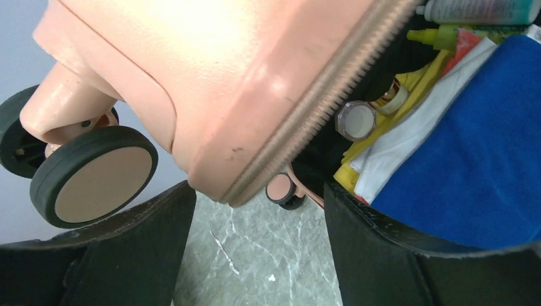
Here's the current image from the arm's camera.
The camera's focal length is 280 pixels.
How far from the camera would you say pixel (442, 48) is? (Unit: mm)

419 mm.

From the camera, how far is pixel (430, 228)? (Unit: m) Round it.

0.31 m.

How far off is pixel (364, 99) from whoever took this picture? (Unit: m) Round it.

0.46 m.

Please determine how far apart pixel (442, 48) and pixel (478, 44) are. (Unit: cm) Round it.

6 cm.

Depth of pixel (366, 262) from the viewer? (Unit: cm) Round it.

8 cm.

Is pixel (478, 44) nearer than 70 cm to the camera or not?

Yes.

